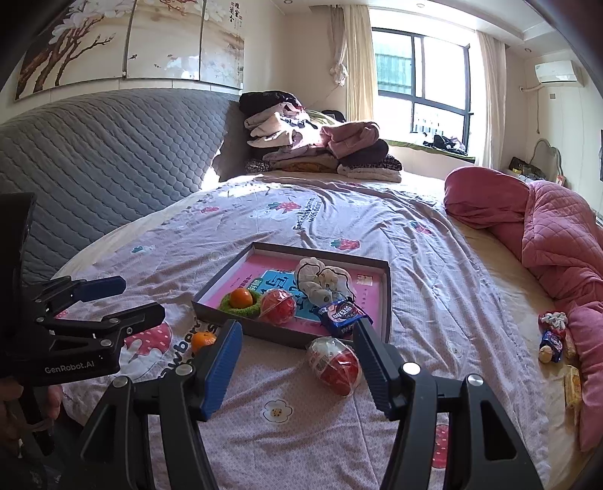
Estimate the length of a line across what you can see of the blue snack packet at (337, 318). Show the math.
Physical size ~ 6.0 cm
Opposite edges: (323, 325), (360, 308)
Size in pixels = sqrt((360 - 323)**2 + (325 - 308)**2) = 41 px
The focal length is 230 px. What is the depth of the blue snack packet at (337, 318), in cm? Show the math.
Distance = focal length * physical size / size in pixels = 230 * 6.0 / 41 = 33.7 cm
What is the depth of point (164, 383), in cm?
6.4
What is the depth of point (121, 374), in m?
0.230
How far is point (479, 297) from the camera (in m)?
0.360
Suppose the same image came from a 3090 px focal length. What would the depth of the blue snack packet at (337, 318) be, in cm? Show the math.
Distance = focal length * physical size / size in pixels = 3090 * 6.0 / 41 = 452.2 cm
